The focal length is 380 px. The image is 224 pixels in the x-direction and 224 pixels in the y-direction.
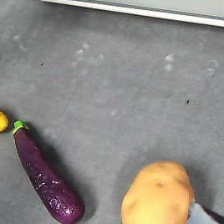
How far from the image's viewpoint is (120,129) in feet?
1.520

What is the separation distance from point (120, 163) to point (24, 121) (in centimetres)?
15.1

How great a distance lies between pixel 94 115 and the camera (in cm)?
48.1

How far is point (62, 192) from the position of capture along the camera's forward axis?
401mm

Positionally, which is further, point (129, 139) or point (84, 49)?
point (84, 49)

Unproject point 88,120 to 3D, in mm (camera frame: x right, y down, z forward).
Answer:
(-30, 10, 480)

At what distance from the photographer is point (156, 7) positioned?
1.603 feet

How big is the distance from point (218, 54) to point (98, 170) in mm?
199

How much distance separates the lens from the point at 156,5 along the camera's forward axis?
48.6cm

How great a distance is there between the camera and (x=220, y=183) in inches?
15.88

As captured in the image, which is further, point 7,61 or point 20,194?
point 7,61

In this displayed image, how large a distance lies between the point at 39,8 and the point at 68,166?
284mm

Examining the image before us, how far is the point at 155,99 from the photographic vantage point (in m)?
0.472

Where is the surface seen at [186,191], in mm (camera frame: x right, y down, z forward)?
(69, 75, 361)

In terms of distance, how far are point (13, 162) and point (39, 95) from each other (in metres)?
0.103

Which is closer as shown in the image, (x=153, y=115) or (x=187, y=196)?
(x=187, y=196)

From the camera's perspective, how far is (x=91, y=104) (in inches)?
19.33
